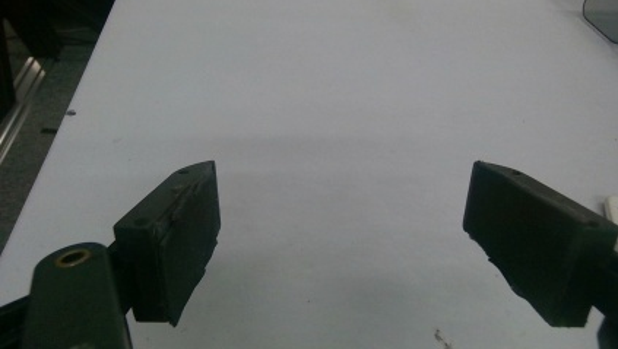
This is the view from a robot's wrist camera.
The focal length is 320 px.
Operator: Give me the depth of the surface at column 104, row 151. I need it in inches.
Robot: 5.7
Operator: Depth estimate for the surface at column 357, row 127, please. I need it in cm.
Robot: 16.8
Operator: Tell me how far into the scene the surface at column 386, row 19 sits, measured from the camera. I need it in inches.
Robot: 9.2
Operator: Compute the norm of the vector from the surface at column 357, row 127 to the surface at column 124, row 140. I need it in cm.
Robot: 11.4
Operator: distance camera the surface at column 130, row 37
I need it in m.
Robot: 0.193
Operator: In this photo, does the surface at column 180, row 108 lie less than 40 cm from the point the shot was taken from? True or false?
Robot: True.
